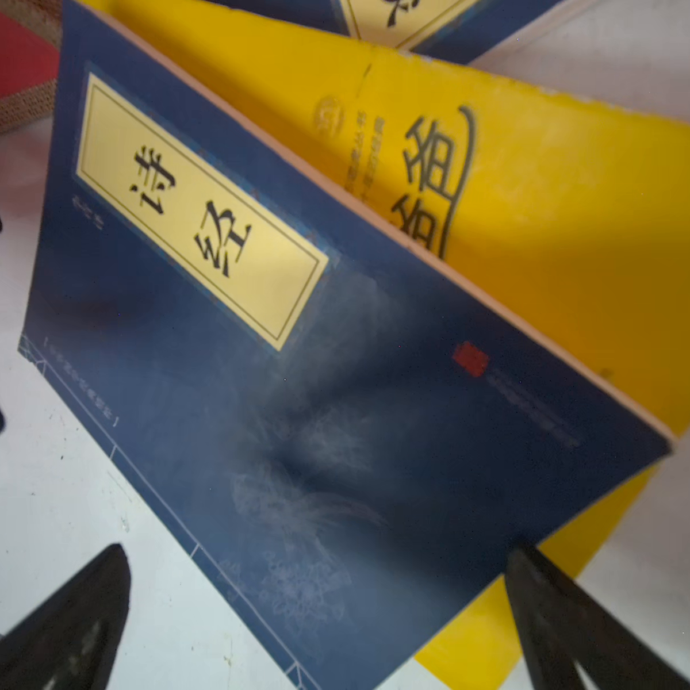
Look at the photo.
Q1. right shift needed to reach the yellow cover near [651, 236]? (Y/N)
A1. Y

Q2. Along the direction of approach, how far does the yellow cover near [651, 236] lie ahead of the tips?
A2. 18mm

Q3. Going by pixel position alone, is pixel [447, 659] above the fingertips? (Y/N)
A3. N

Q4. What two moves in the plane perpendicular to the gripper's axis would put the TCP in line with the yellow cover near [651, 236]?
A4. right 67mm and up 71mm

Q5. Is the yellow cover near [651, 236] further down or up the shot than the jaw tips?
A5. up

